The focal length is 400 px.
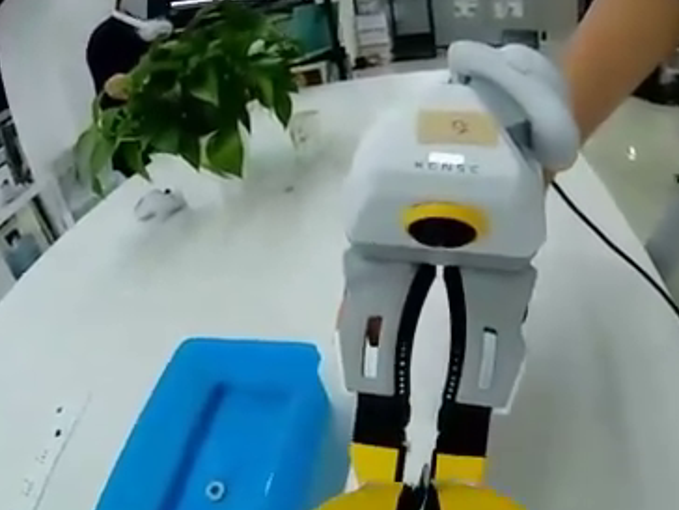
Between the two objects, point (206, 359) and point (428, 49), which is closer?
point (206, 359)

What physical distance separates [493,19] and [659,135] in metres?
3.672

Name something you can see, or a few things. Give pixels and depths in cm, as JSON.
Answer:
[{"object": "potted plant", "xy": [193, 86], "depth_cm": 45.9}]

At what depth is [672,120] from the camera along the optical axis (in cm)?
289.4

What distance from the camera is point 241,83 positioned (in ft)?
1.725

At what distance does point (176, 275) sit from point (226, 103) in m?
0.243

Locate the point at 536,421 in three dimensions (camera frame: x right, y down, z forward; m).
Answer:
(0.126, 0.108, 0.216)

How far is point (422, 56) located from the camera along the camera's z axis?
583.5 cm

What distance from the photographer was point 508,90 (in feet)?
0.391

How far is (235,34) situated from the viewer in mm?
532

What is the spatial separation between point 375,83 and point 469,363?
1473mm

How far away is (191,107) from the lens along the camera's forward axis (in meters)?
0.502

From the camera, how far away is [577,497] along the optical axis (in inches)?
6.44

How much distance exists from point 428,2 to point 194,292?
21.471 ft

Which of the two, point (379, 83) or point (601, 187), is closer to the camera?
point (601, 187)

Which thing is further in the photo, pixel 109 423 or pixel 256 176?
pixel 256 176

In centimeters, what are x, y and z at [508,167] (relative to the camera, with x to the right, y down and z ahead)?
(4.9, -2.7, 10.8)

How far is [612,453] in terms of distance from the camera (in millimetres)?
177
